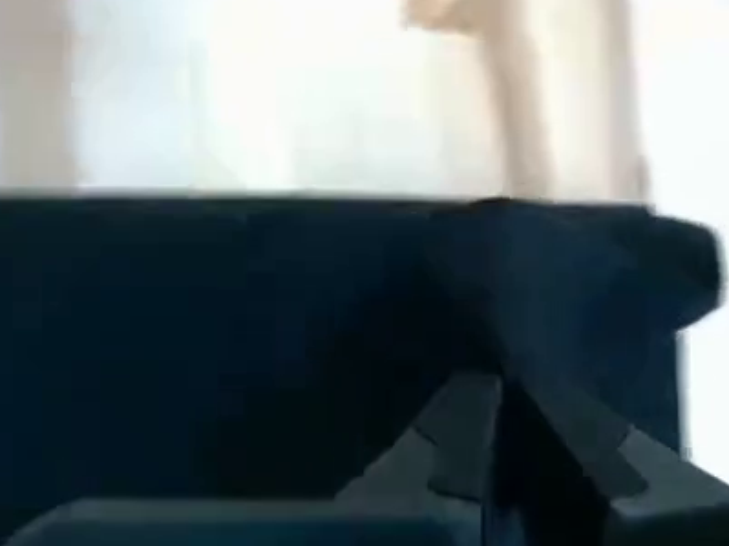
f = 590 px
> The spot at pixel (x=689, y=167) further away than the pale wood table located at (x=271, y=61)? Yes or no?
Yes
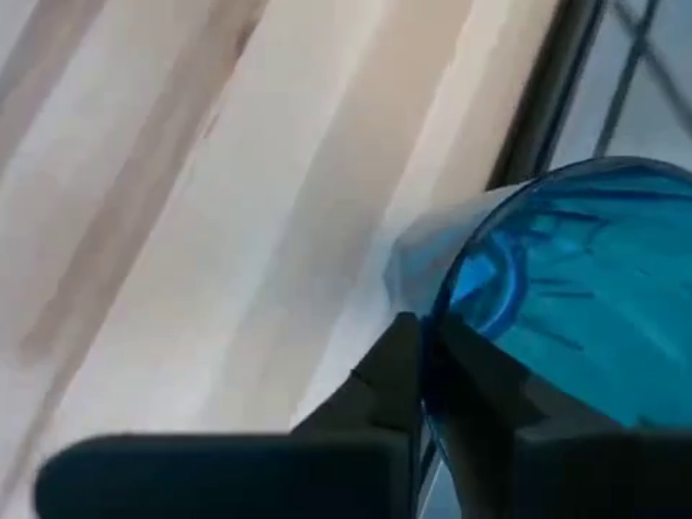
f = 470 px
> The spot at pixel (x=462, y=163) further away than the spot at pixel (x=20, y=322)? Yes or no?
Yes
